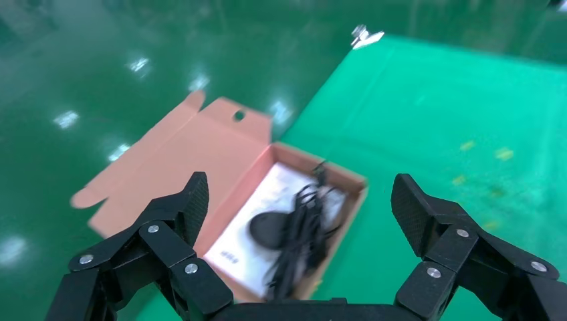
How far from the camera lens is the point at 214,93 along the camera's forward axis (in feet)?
2.287

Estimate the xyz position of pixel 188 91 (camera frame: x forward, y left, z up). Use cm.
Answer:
(71.4, 23.6, 17.9)

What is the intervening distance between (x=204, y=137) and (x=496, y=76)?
25.56 inches

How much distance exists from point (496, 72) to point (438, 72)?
0.122 meters

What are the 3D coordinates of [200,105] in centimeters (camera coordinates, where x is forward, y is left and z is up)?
(67.2, 19.4, 13.4)

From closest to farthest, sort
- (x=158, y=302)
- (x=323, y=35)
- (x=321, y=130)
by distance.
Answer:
(x=158, y=302), (x=321, y=130), (x=323, y=35)

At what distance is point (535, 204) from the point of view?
0.444m

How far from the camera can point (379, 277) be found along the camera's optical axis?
15.87 inches

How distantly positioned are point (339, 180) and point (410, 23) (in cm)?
60.8

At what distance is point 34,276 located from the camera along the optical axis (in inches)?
17.93

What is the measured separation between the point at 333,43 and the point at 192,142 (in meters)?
0.469

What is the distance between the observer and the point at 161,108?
2.242 ft

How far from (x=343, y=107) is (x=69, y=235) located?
0.566m

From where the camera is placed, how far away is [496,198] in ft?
1.498

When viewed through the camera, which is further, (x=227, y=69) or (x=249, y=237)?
(x=227, y=69)

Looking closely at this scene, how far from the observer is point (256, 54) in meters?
0.791

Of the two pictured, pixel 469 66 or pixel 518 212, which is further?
pixel 469 66

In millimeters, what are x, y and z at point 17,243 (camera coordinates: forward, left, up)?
(493, 456, -135)

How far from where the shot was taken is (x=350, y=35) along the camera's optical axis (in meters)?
0.803

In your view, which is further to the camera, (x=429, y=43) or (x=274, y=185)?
(x=429, y=43)

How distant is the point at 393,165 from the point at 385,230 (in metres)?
0.128

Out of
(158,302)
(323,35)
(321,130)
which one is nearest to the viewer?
(158,302)

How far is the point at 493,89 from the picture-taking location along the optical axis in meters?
0.611
